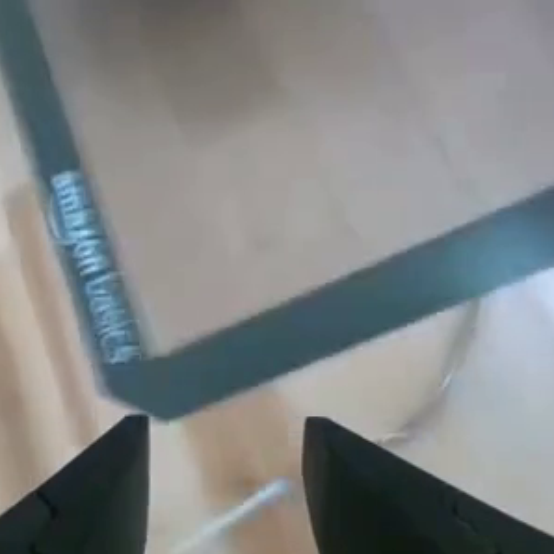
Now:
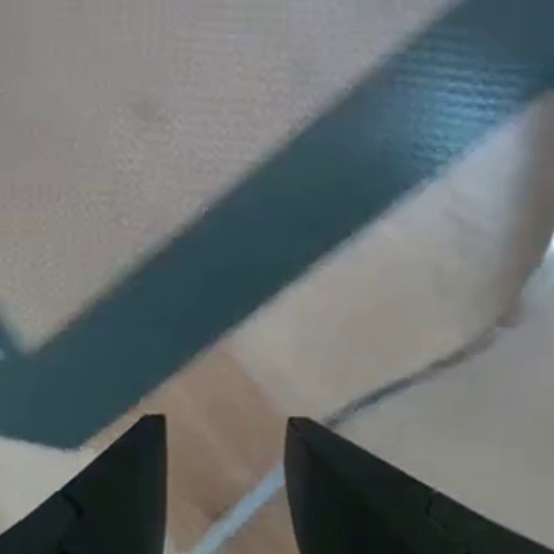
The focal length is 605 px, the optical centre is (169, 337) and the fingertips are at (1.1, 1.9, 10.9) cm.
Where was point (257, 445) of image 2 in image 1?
[280, 449]
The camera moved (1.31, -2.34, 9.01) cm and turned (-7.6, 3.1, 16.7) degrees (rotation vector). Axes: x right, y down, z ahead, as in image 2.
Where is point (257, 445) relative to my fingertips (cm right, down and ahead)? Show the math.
In image 1: (280, 449)
Lens distortion: small
With the camera's turn undone = (280, 449) rotated by (7.6, -3.1, -16.7) degrees = (261, 337)
Disparity in y = 337 - 445 = -108 px
Pixels from centre = 337 - 337 = 0 px
Depth = (focal length · move down - pixels from centre · move ahead) / disparity = (605 · (-2.34) - 0 · 9.01) / (-108) = (-1415.7 - 0) / (-108) = -1415.7 / (-108) = 13.1 cm
Right of the camera = (x - centre x) · depth / focal length = (257 - 169) · 13.1 / 605 = 1.9 cm
Down from the camera = (y - centre y) · depth / focal length = (445 - 337) · 13.1 / 605 = 2.3 cm
Offset = (right, down, depth) - fingertips = (1.9, 2.3, 13.1) - (1.1, 1.9, 10.9) = (0.8, 0.4, 2.2) cm
Between the fingers? no
